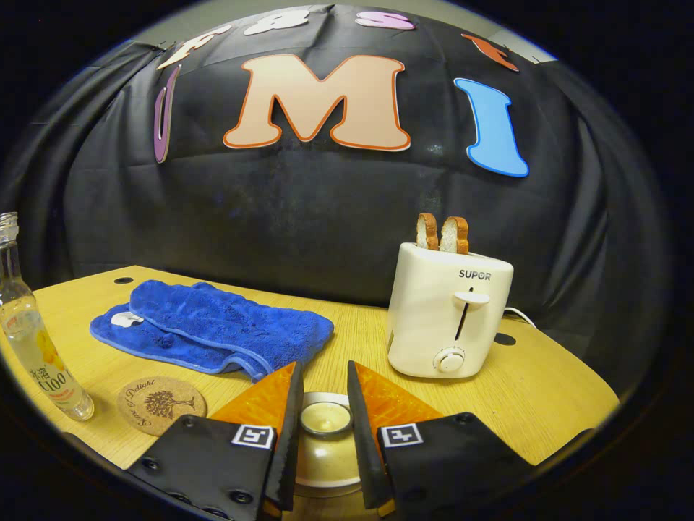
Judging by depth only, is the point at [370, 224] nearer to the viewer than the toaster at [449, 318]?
No.

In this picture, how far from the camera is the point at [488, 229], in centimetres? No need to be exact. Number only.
41

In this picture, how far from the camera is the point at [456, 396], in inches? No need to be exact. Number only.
8

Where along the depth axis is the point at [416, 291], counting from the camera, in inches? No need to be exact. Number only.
9

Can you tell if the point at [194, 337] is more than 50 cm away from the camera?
No.

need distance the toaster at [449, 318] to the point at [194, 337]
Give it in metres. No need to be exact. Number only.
0.29

